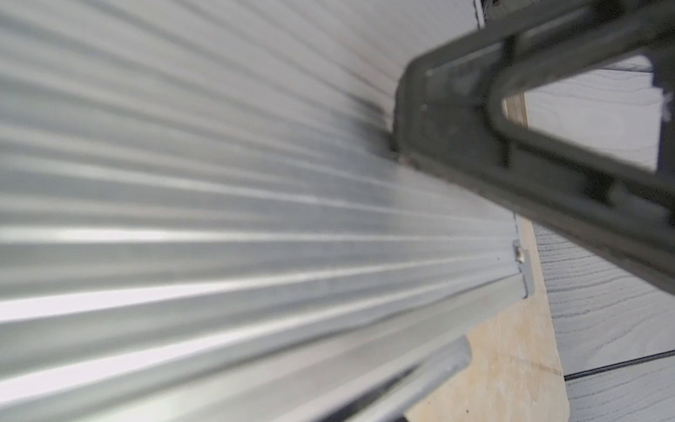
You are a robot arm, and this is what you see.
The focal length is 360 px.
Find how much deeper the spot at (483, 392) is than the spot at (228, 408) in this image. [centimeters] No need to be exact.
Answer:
That's about 21 centimeters.
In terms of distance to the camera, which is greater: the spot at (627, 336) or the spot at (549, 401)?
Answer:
My answer is the spot at (627, 336).
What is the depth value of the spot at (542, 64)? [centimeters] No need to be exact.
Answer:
About 6 centimeters.
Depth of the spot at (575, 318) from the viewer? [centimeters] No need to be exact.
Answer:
I'd estimate 48 centimeters.
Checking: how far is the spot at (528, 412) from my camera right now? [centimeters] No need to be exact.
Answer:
The spot at (528, 412) sits about 32 centimeters away.
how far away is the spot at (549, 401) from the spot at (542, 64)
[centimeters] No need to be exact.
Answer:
I'd say 39 centimeters.
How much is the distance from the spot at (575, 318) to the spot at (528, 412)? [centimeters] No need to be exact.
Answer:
Straight line: 21 centimeters.
